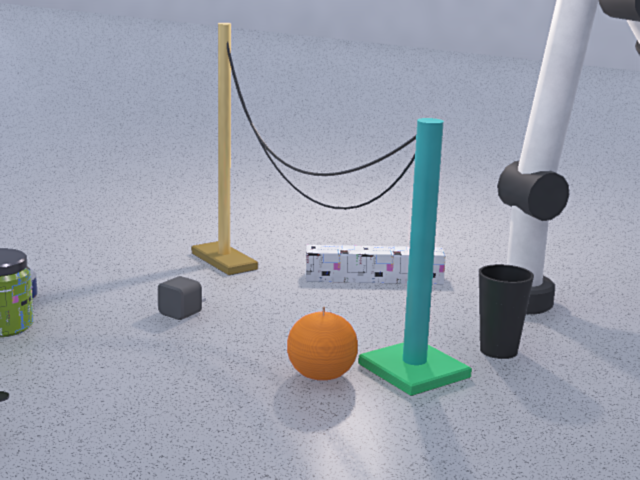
Input: Give the 3D distance separating the plug at column 180, row 297 and the box at column 364, row 264.
Output: Straight line: 1.0 ft.
Input: Give the 3D distance separating the surface at column 198, row 248 and the cup at column 502, row 308.
Output: Straight line: 1.8 ft.
Input: Give the 3D distance separating the surface at column 253, row 70 and the surface at column 317, row 250.
Output: Straight line: 6.8 ft.
